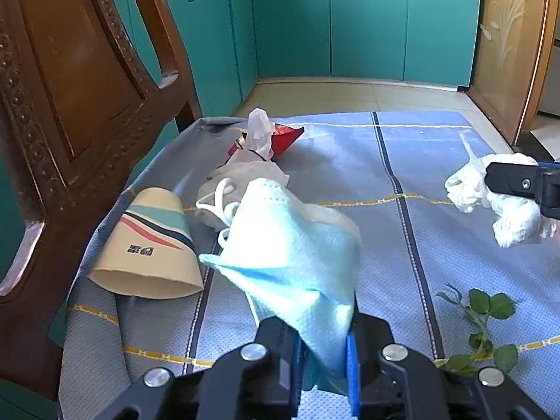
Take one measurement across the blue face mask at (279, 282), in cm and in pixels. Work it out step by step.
Real size ≈ 4.2 cm
Endpoints: (225, 276), (355, 291)
Size in the image = √((355 − 225)² + (291 − 276)²) = 131 px
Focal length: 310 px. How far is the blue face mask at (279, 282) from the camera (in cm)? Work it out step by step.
Depth = focal length × real size / size in the image = 310 × 4.2 / 131 = 9.9 cm
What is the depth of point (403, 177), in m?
0.32
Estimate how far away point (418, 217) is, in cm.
27.3
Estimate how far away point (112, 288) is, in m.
0.20
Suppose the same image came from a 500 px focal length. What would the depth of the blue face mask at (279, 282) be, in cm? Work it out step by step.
Depth = focal length × real size / size in the image = 500 × 4.2 / 131 = 16.0 cm
